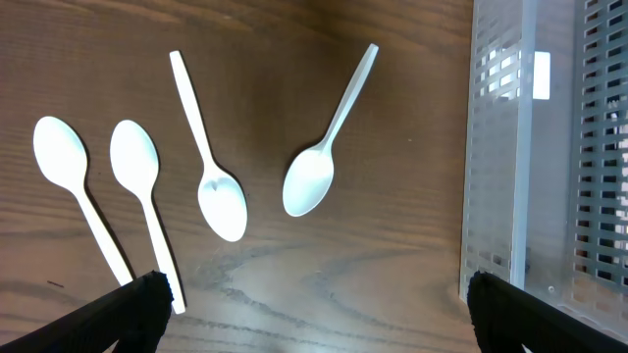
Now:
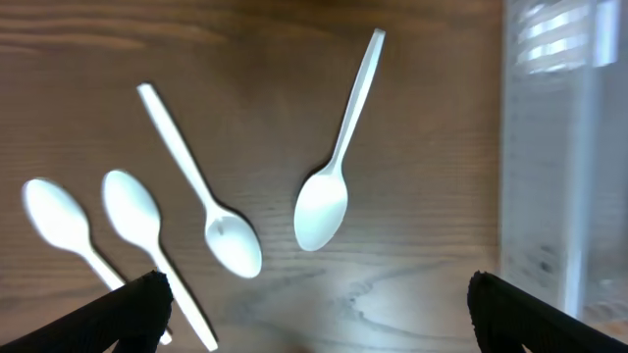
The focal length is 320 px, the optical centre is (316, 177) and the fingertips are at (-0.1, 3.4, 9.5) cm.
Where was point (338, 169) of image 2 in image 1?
[328, 148]
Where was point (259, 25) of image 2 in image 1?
[280, 24]
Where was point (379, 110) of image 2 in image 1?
[367, 106]
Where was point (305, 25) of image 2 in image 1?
[317, 31]
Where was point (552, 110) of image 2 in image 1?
[504, 127]
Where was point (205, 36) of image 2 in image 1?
[235, 24]
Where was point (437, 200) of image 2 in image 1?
[410, 191]
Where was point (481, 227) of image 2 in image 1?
[446, 222]
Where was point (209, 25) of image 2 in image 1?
[239, 16]
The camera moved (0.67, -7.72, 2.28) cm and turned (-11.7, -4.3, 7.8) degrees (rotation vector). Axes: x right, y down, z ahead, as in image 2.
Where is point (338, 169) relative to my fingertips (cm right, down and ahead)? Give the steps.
In image 1: (328, 148)
Lens distortion: small
Without the rotation = (328, 148) rotated by (11.7, 4.3, -7.8) degrees = (344, 77)
Parallax in y = 77 − 169 = -92 px
Pixels from centre = 77 − 177 = -100 px
Depth = (focal length × move down − pixels from centre × move ahead) / parallax = (320 × (-7.72) − (-100) × 2.28) / (-92) = (-2470.4 − (-228)) / (-92) = -2242.4 / (-92) = 24.4 cm
Right of the camera = (x − centre x) × depth / focal length = (338 − 316) × 24.4 / 320 = 1.7 cm
Down from the camera = (y − centre y) × depth / focal length = (169 − 177) × 24.4 / 320 = -0.6 cm
Offset = (right, down, depth) − fingertips = (1.7, -0.6, 24.4) − (-0.1, 3.4, 9.5) = (1.8, -4.0, 14.9) cm
Between the fingers? no
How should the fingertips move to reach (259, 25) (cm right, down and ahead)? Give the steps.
In image 1: (280, 24)
Lens distortion: small
Without the rotation = (280, 24) rotated by (11.7, 4.3, -7.8) degrees = (273, -58)
Parallax in y = -58 − 25 = -83 px
Pixels from centre = -58 − 177 = -235 px
Depth = (focal length × move down − pixels from centre × move ahead) / parallax = (320 × (-7.72) − (-235) × 2.28) / (-83) = (-2470.4 − (-535.8)) / (-83) = -1934.6 / (-83) = 23.3 cm
Right of the camera = (x − centre x) × depth / focal length = (259 − 316) × 23.3 / 320 = -4.2 cm
Down from the camera = (y − centre y) × depth / focal length = (25 − 177) × 23.3 / 320 = -11.1 cm
Offset = (right, down, depth) − fingertips = (-4.2, -11.1, 23.3) − (-0.1, 3.4, 9.5) = (-4.1, -14.5, 13.8) cm
Between the fingers? no
